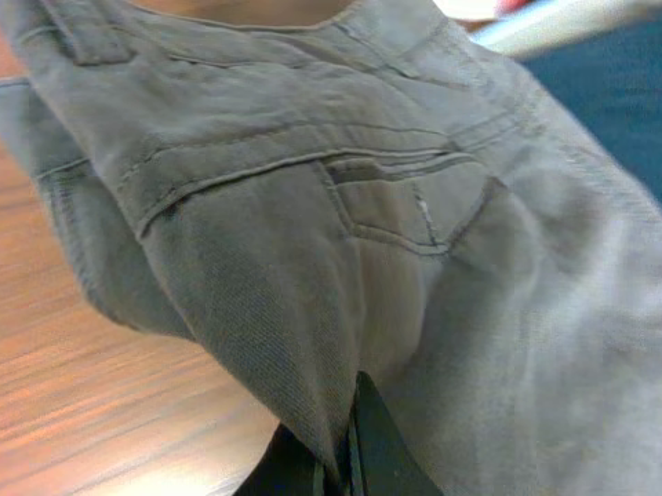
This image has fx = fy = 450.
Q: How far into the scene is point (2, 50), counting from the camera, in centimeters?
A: roughly 25cm
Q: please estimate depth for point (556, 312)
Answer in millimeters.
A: roughly 272mm
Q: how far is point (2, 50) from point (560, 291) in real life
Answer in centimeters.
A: roughly 36cm
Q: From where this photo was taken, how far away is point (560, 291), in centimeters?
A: roughly 28cm
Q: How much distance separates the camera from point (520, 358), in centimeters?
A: roughly 26cm
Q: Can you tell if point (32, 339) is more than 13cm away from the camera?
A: yes
